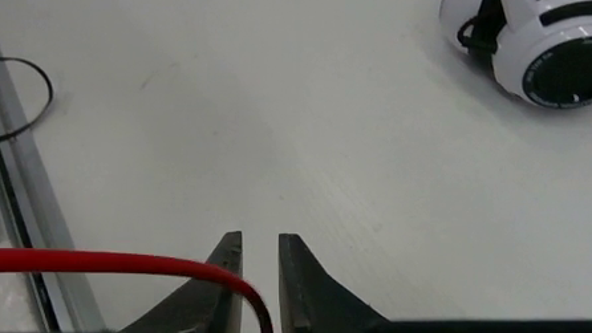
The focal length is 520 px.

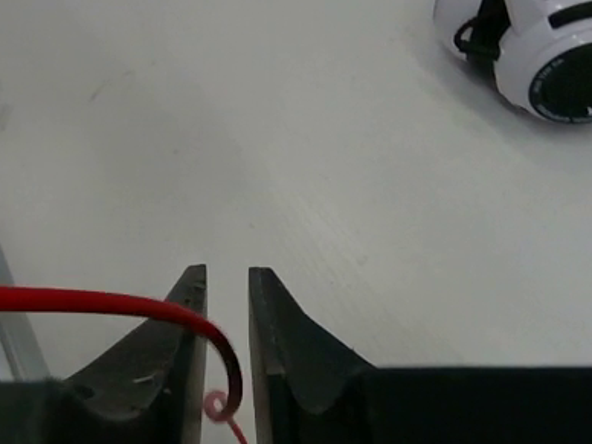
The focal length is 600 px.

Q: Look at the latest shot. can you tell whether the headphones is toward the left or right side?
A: right
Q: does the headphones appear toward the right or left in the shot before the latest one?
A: right
